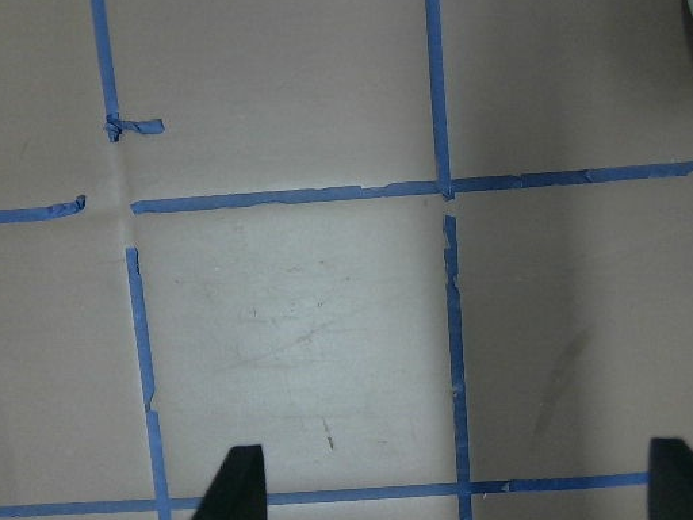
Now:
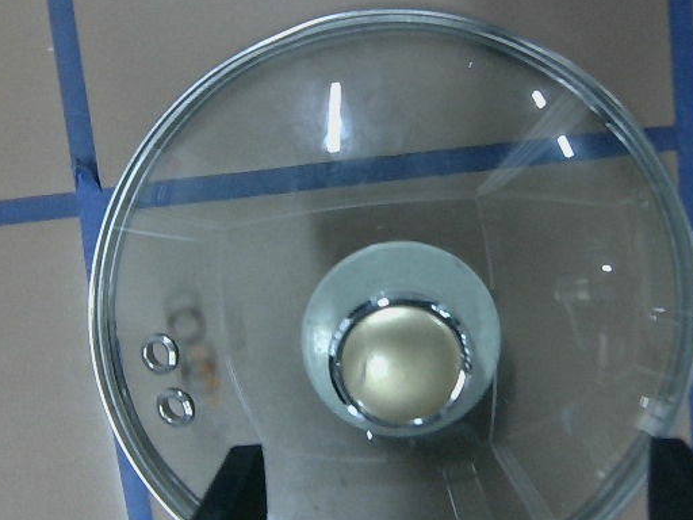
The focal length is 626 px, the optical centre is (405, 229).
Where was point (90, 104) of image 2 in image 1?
out of view
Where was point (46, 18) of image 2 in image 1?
out of view
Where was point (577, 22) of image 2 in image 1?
out of view
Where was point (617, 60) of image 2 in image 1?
out of view
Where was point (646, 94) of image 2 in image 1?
out of view
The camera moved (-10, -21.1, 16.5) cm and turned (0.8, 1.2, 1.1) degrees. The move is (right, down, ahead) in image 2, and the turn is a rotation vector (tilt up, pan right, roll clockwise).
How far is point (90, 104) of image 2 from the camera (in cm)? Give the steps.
Match in image 1: out of view, so can't triangulate
Depth ≈ 26.4 cm
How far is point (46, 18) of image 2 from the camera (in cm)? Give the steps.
Match in image 1: out of view, so can't triangulate
Depth ≈ 26.0 cm
